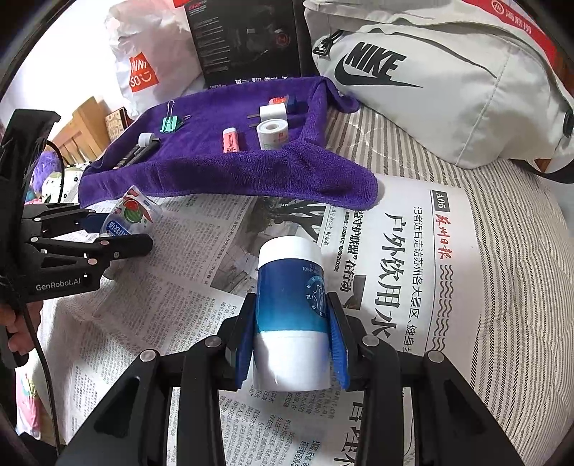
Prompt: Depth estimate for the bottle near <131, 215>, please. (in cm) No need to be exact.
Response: The bottle near <131, 215> sits about 15 centimeters away.

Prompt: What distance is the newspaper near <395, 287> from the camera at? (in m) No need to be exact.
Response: 0.12 meters.

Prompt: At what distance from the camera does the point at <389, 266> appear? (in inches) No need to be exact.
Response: The camera is 5 inches from the point at <389, 266>.

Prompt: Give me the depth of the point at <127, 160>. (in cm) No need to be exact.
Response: Somewhere near 24 centimeters.

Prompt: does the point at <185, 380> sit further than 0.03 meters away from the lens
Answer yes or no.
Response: Yes.

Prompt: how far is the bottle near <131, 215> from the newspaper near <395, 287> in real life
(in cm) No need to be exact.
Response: That's roughly 20 centimeters.

